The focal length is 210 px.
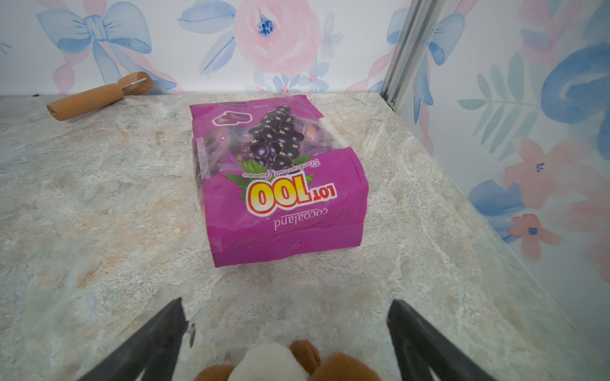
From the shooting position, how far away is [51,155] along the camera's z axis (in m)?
0.257

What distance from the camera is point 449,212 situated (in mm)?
244

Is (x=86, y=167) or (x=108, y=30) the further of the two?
(x=108, y=30)

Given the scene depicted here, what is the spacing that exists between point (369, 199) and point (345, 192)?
0.084 metres

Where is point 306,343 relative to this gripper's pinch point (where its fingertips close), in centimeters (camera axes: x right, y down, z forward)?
(1.0, 4.7, 5.0)

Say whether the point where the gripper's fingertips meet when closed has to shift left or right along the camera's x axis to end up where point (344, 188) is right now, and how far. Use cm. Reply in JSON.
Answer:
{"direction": "right", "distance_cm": 4.4}

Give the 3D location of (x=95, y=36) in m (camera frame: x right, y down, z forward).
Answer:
(-0.298, -0.220, 0.324)

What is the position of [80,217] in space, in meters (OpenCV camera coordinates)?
(-0.203, 0.025, 0.206)

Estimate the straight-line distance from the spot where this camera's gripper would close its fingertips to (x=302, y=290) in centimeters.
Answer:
8.8

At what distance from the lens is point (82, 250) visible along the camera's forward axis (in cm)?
18.5

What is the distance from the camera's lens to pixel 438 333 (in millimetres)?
71

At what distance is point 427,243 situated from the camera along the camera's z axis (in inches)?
8.50

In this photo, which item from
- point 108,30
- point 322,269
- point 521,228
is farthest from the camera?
point 108,30

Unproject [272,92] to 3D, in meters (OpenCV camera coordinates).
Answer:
(-0.037, -0.180, 0.420)

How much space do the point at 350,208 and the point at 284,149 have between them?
0.076m

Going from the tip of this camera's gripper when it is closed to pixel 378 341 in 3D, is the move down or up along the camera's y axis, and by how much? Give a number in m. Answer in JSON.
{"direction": "down", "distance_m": 0.054}

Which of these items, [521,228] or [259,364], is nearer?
[259,364]

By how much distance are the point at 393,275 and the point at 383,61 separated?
0.385m

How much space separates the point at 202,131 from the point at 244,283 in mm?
133

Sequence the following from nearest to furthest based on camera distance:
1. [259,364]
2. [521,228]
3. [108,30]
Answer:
[259,364] < [521,228] < [108,30]

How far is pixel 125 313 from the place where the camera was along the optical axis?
0.158 m

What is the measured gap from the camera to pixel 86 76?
35.5 cm

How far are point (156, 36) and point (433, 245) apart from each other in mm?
468

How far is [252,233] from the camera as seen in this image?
0.150 metres

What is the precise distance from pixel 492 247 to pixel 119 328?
33.7 centimetres

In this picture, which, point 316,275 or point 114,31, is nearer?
point 316,275

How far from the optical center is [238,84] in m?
0.402
